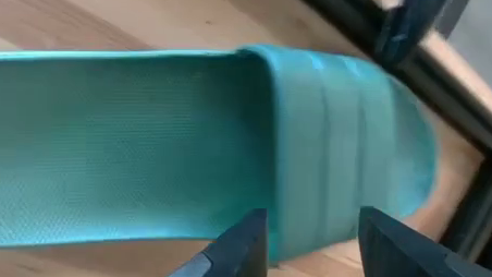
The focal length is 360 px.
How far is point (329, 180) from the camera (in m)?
0.171
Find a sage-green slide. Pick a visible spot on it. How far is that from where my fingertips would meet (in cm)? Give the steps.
Where the fingertips would meet: at (317, 222), depth ≈ 10.9 cm
Sage-green slide: at (101, 145), depth ≈ 16.1 cm
Ahead = object depth − fingertip depth = 16.1 − 10.9 = 5.2 cm
Right of the fingertips ≈ -9.3 cm
Down from the fingertips ≈ -2.6 cm
Distance = √(ahead² + right² + down²) = √(5.2² + (-9.3)² + (-2.6)²) = 11.0 cm
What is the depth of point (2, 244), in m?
0.146
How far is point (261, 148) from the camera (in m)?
0.187
